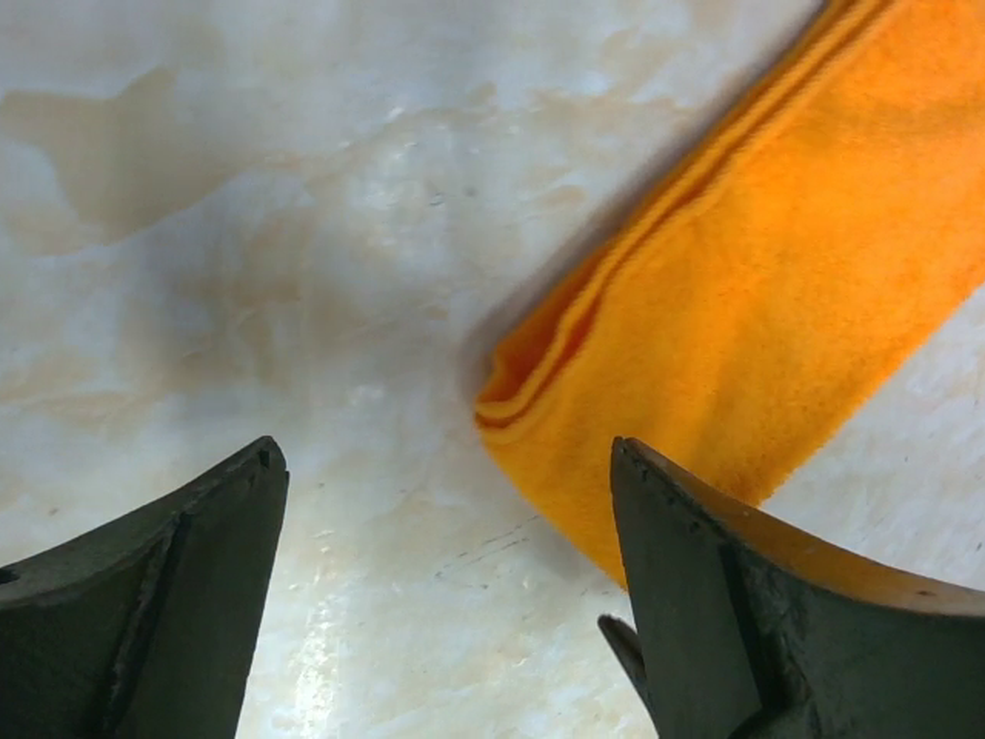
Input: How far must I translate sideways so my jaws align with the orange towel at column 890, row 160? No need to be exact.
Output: 0.14 metres right
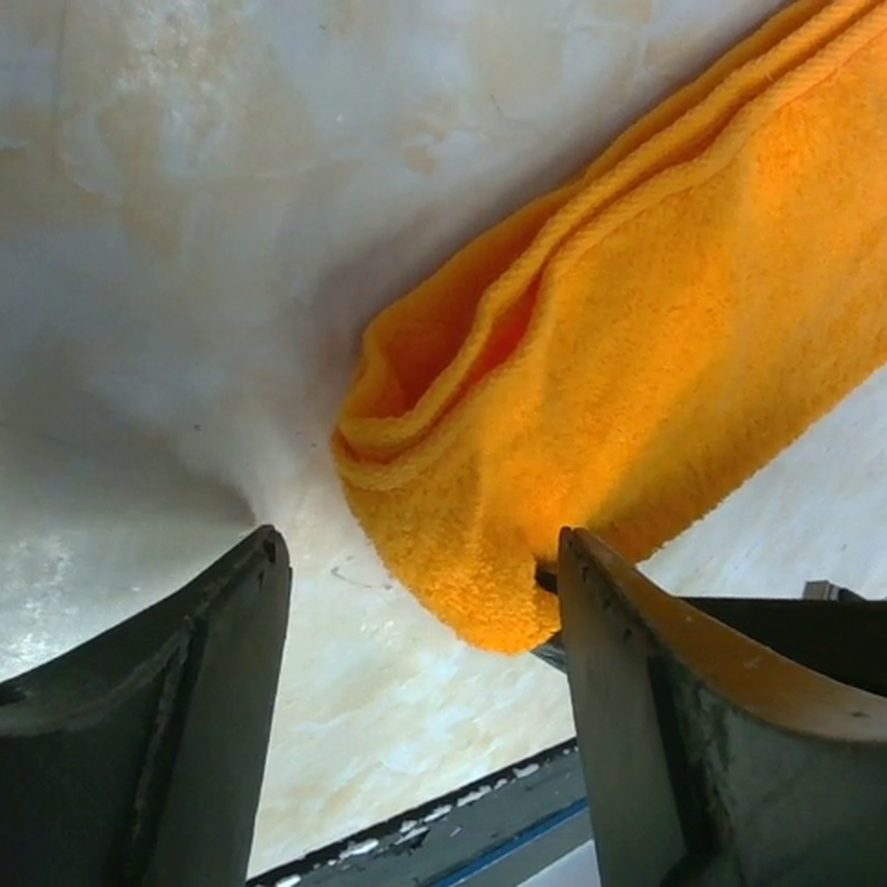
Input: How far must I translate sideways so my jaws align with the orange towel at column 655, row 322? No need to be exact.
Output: 0.05 metres right
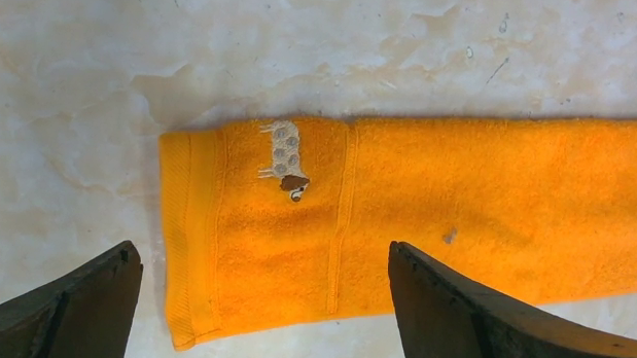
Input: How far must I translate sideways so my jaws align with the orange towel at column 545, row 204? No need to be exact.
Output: 0.18 metres right
